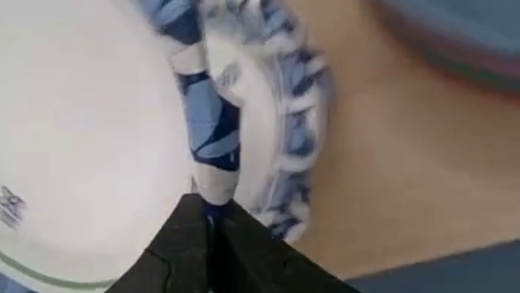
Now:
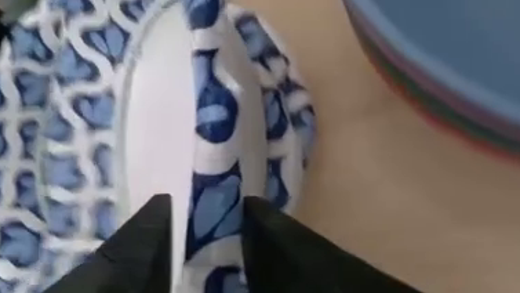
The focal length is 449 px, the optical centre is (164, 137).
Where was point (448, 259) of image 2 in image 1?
[443, 208]
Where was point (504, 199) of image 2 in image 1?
[487, 154]
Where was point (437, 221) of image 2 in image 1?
[432, 177]
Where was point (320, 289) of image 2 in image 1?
on the gripper
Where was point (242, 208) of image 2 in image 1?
on the gripper
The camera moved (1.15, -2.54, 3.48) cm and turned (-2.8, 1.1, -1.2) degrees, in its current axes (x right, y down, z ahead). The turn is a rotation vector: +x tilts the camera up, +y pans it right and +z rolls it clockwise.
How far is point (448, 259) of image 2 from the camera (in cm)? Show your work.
Same point in image 1: (443, 208)
Lens distortion: small
With the camera's turn undone = (443, 208) rotated by (2.8, -1.1, 1.2) degrees = (428, 191)
Shift in y = 191 − 259 = -68 px
Pixels from centre = 191 − 137 = 54 px
Depth = (focal length × move down − pixels from centre × move ahead) / shift = (449 × (-2.54) − 54 × 3.48) / (-68) = (-1140.46 − 187.92) / (-68) = -1328.38 / (-68) = 19.5 cm
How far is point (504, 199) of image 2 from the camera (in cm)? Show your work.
Same point in image 1: (487, 154)
Lens distortion: small
With the camera's turn undone = (487, 154) rotated by (2.8, -1.1, 1.2) degrees = (474, 139)
Shift in y = 139 − 199 = -60 px
Pixels from centre = 139 − 137 = 2 px
Depth = (focal length × move down − pixels from centre × move ahead) / shift = (449 × (-2.54) − 2 × 3.48) / (-60) = (-1140.46 − 6.96) / (-60) = -1147.42 / (-60) = 19.1 cm
